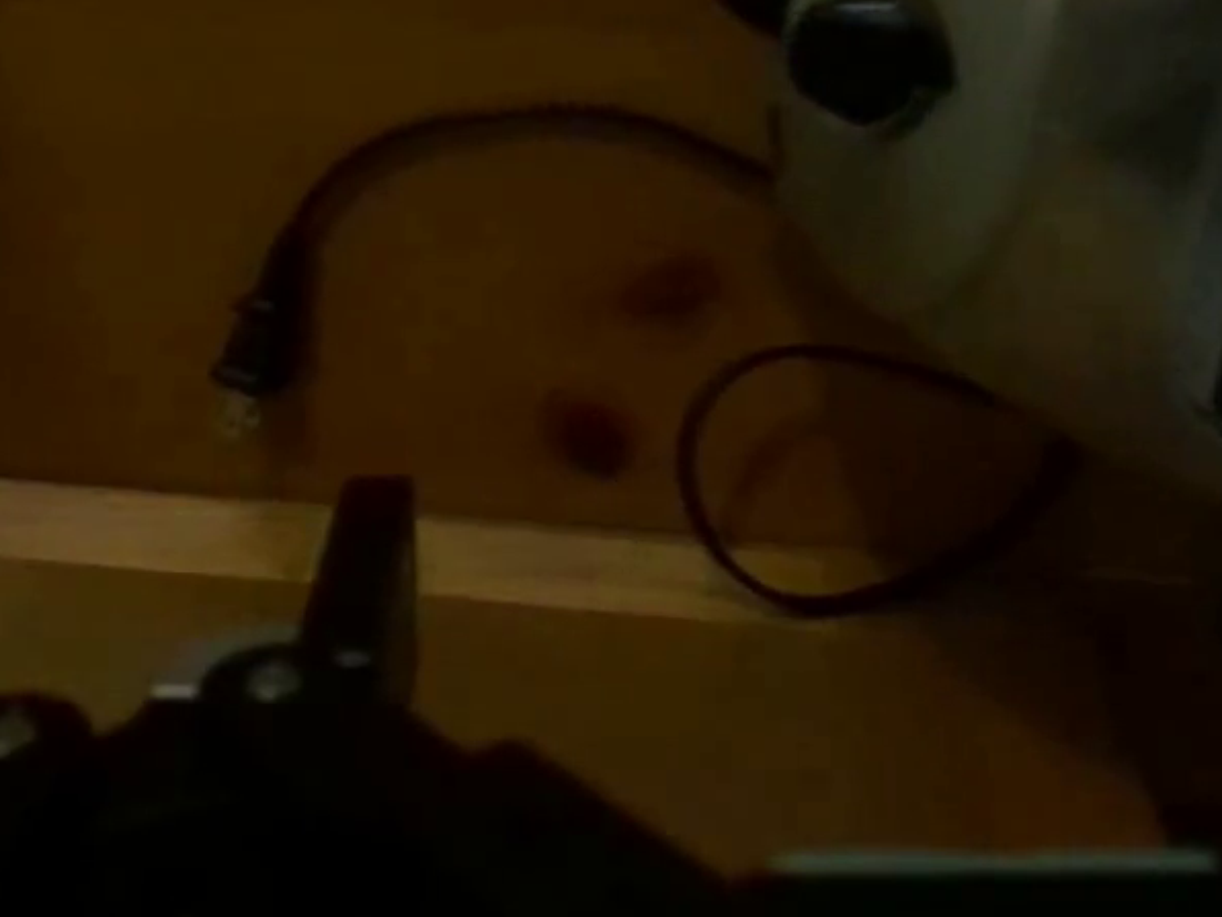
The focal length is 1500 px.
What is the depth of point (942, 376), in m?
0.437
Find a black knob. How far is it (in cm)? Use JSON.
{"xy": [868, 52], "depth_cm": 24.5}
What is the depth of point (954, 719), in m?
0.403
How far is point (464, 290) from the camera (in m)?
0.440
